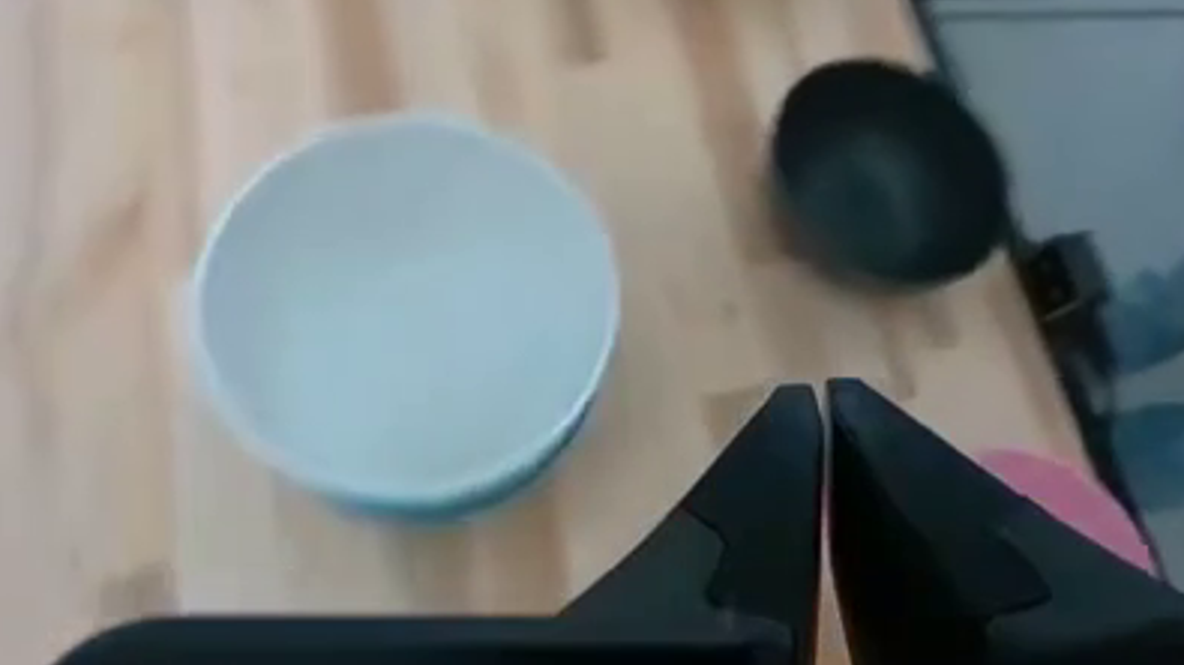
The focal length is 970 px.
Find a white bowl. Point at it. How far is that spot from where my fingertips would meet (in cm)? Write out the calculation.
Where the fingertips would meet: pixel (816, 425), depth ≈ 11.0 cm
White bowl: pixel (406, 265), depth ≈ 39.7 cm
Forward = object depth − fingertip depth = 39.7 − 11.0 = 28.7 cm
Right of the fingertips ≈ -14.1 cm
Down from the fingertips ≈ -1.5 cm
Total distance = √(forward² + right² + down²) = √(28.7² + (-14.1)² + (-1.5)²) = 32.0 cm
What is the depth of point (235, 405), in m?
0.33
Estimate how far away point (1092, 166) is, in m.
1.87
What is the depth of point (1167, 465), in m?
1.42
